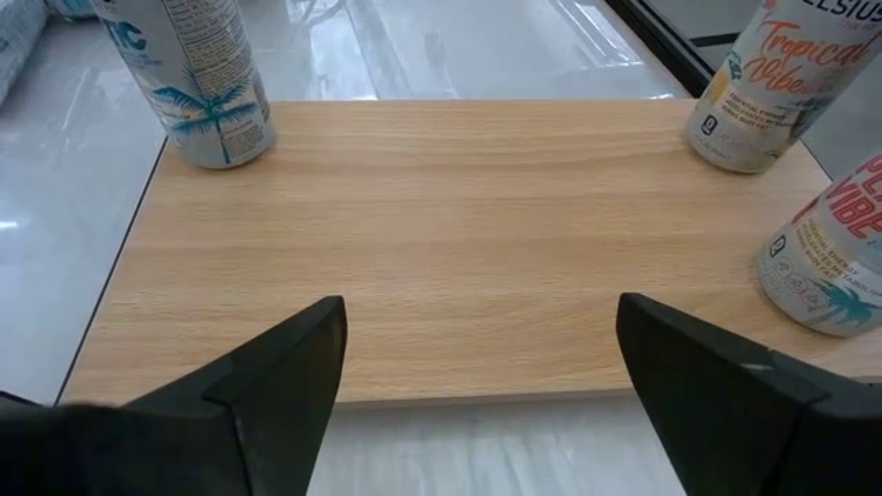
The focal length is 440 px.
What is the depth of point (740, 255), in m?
0.245
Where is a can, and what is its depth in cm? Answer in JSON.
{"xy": [809, 40], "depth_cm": 19.6}
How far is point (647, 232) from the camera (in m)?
0.250
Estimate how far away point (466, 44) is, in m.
0.419
